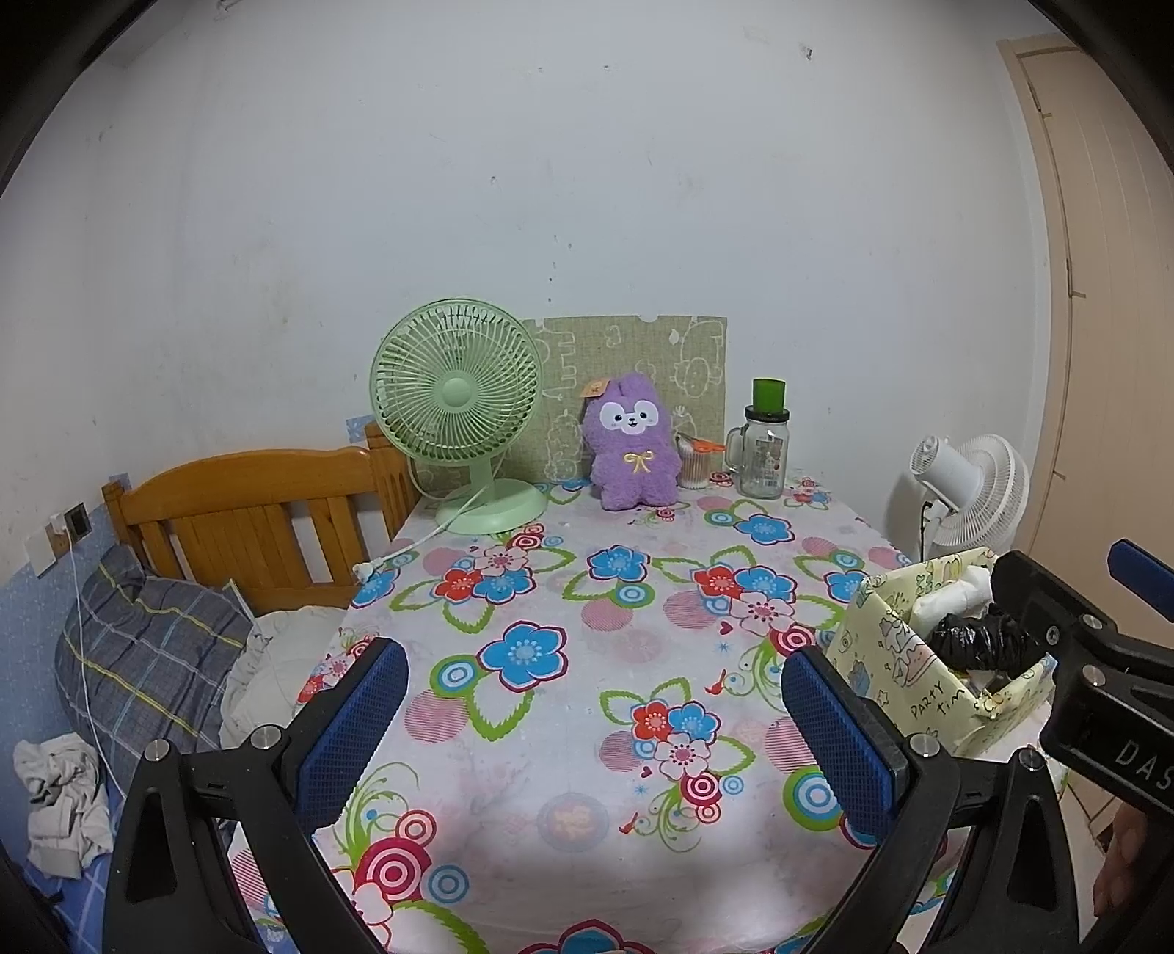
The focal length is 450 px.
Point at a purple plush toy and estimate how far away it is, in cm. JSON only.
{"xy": [625, 422], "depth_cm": 67.4}
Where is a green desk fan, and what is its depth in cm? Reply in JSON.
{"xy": [454, 372], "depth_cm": 49.3}
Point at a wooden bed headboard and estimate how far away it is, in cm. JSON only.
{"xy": [226, 508], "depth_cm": 71.4}
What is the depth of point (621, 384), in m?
0.716
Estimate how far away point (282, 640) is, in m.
0.525
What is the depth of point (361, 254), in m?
0.601
